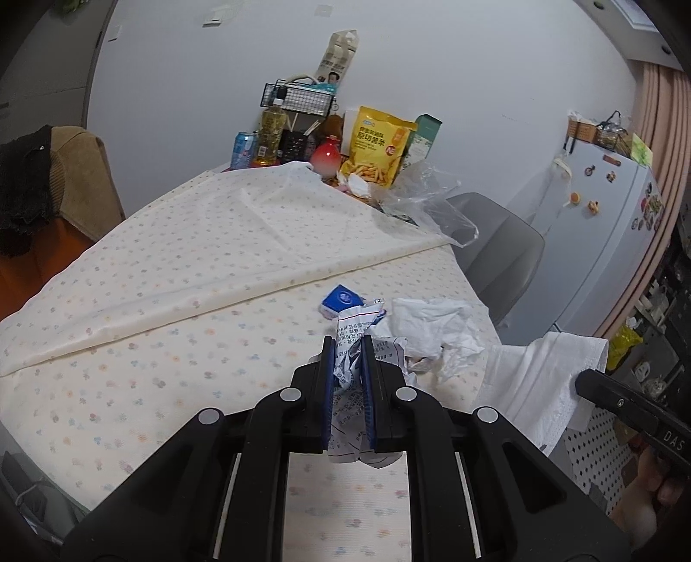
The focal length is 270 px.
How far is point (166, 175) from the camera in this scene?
1040mm

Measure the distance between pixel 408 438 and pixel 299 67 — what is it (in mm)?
1190

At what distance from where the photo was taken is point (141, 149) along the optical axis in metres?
0.951

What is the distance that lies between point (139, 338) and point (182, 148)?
1.172m

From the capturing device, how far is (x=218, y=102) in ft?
2.886

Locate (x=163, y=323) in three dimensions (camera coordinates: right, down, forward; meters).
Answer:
(-0.188, 0.048, 0.224)

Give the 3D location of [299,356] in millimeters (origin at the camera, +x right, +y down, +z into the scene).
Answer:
(-48, 83, 265)

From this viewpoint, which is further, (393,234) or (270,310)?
(393,234)

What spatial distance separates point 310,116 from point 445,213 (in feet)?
1.957

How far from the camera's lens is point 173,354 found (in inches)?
8.27

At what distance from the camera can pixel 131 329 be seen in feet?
0.646

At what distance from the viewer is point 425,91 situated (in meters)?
0.876

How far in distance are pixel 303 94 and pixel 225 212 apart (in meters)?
0.629

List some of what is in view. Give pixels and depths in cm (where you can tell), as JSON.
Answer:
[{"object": "small blue packet", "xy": [340, 298], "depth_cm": 33.1}, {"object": "folded cloth", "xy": [215, 241], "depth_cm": 37.7}, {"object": "crumpled printed paper", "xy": [352, 371], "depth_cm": 11.8}, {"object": "oil bottle", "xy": [270, 134], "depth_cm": 76.2}, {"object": "crumpled tissue", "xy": [432, 328], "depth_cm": 25.5}, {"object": "wire basket", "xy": [298, 97]}]

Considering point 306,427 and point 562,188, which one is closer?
point 306,427

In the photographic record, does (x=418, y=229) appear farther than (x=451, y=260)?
Yes

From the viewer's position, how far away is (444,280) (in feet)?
1.694

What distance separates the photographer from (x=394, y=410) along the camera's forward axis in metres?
0.074
